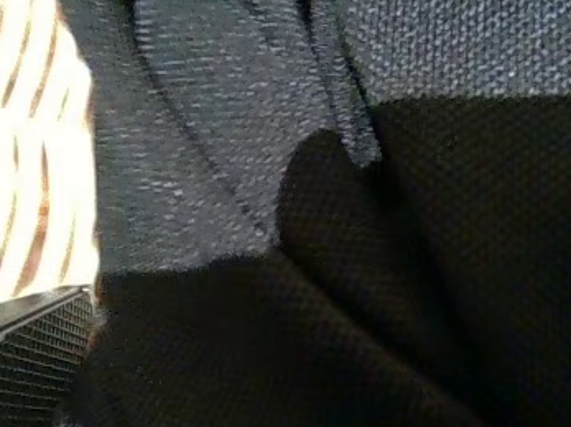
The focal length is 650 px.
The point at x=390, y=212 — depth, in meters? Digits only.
0.079
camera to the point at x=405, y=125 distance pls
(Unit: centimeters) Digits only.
7.5
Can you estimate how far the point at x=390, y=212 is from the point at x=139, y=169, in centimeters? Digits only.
3.5
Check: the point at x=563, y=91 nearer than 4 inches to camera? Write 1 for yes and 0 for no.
1
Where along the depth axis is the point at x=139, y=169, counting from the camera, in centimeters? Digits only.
8.9
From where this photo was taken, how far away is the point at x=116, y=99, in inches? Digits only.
3.5
